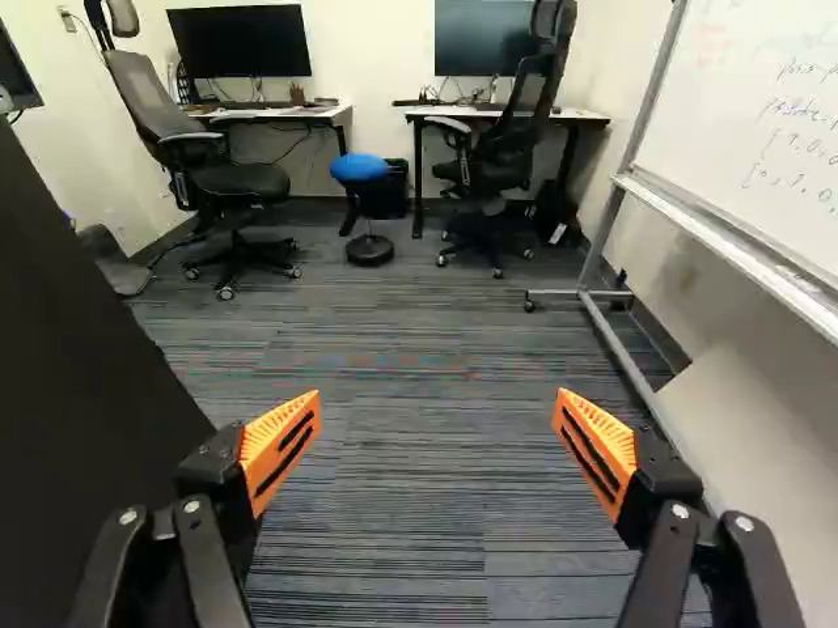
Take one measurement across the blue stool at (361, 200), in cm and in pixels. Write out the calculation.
Physical size ≈ 60.6 cm
Opposite edges: (360, 153), (363, 264)
Size in the image = √((363 - 360)² + (264 - 153)²) = 111 px
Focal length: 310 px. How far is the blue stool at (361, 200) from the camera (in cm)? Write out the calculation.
Distance from the camera = focal length · physical size / size in the image = 310 · 60.6 / 111 = 169.2 cm
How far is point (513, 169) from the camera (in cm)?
164.9
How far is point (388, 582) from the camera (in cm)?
78.0
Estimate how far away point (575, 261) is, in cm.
206.3
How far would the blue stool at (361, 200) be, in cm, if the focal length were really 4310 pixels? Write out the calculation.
Distance from the camera = focal length · physical size / size in the image = 4310 · 60.6 / 111 = 2353.0 cm
